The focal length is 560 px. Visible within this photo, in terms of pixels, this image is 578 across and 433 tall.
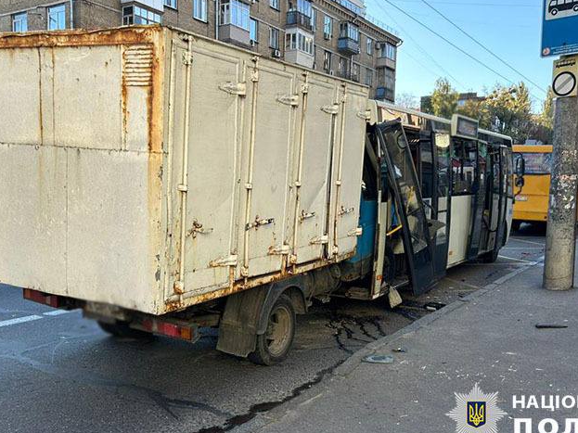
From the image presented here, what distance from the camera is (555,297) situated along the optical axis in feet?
25.3

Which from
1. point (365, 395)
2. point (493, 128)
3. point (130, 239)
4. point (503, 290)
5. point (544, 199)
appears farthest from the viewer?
point (493, 128)

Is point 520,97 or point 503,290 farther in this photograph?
point 520,97

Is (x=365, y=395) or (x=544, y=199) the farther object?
(x=544, y=199)

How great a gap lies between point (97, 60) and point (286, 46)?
4374cm

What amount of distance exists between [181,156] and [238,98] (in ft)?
2.47

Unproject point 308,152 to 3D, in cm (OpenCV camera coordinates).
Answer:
(18, -57, 500)

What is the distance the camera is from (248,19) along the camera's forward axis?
39.3 m

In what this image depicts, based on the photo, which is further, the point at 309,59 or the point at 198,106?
the point at 309,59

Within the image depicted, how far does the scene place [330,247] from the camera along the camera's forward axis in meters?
5.45

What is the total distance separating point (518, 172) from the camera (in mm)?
12810

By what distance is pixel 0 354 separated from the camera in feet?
17.6

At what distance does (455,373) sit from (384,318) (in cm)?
230

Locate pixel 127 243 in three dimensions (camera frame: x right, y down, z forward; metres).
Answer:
(-1.06, 0.18, 3.76)

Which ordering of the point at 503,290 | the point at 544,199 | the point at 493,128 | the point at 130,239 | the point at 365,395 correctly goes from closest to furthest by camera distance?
1. the point at 130,239
2. the point at 365,395
3. the point at 503,290
4. the point at 544,199
5. the point at 493,128

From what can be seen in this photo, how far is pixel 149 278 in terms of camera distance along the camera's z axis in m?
3.67

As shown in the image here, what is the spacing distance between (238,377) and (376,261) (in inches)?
92.3

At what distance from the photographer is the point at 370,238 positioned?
6492mm

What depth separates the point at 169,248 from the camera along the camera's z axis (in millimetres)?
3700

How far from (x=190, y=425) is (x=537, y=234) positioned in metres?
15.8

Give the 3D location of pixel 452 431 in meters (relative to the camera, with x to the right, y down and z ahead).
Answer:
(1.11, 1.46, 3.79)

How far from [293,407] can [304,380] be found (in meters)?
0.74

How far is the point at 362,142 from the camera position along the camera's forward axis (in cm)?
593
